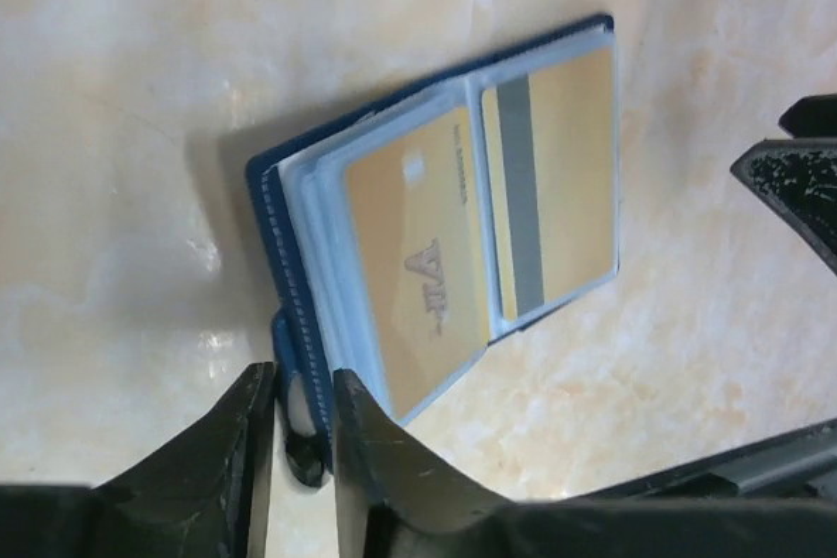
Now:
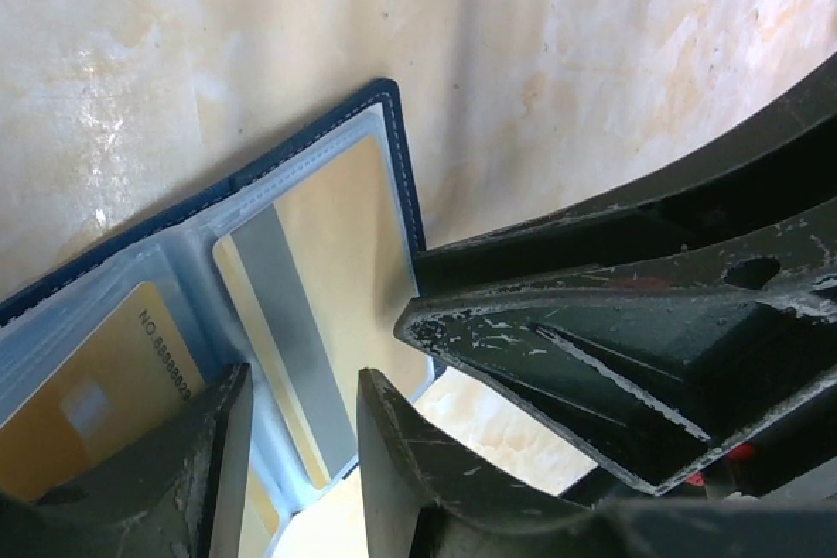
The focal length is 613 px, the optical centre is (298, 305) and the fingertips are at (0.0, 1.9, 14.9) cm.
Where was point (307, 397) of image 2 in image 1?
[517, 242]
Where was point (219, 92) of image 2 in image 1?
[488, 3]
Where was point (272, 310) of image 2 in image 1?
[509, 156]
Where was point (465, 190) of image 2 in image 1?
[636, 132]
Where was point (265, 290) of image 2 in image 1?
[508, 139]
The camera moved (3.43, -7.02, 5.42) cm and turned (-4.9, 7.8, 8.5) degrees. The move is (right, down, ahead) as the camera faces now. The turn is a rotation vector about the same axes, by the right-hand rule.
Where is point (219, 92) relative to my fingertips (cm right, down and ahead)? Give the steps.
Match in image 1: (488, 3)
Lens distortion: small
With the camera's turn undone = (488, 3) rotated by (4.9, -7.8, -8.5) degrees = (356, -75)
Parallax in y = -75 - 92 = -167 px
Pixels from centre = -75 - 305 = -380 px
Depth = (focal length · move down - pixels from centre · move ahead) / parallax = (613 · (-7.02) - (-380) · 5.42) / (-167) = (-4303.26 - (-2059.6)) / (-167) = -2243.66 / (-167) = 13.4 cm
Right of the camera = (x - centre x) · depth / focal length = (219 - 298) · 13.4 / 613 = -1.7 cm
Down from the camera = (y - centre y) · depth / focal length = (92 - 305) · 13.4 / 613 = -4.7 cm
From the fingertips = (right, down, depth) - fingertips = (-1.7, -4.7, 13.4) - (0.0, 1.9, 14.9) = (-1.7, -6.6, -1.5) cm
Would closing now pinch that exact spot? no
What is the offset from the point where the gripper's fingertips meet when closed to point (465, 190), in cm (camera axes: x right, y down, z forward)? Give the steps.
Match in image 1: (636, 132)
Lens distortion: small
With the camera's turn undone = (636, 132) rotated by (4.9, -7.8, -8.5) degrees = (511, 45)
Parallax in y = 45 - 190 = -145 px
Pixels from centre = 45 - 305 = -260 px
Depth = (focal length · move down - pixels from centre · move ahead) / parallax = (613 · (-7.02) - (-260) · 5.42) / (-145) = (-4303.26 - (-1409.2)) / (-145) = -2894.06 / (-145) = 20.0 cm
Right of the camera = (x - centre x) · depth / focal length = (465 - 298) · 20.0 / 613 = 5.4 cm
Down from the camera = (y - centre y) · depth / focal length = (190 - 305) · 20.0 / 613 = -3.8 cm
From the fingertips = (right, down, depth) - fingertips = (5.4, -3.8, 20.0) - (0.0, 1.9, 14.9) = (5.4, -5.7, 5.1) cm
Would closing now pinch that exact spot? no
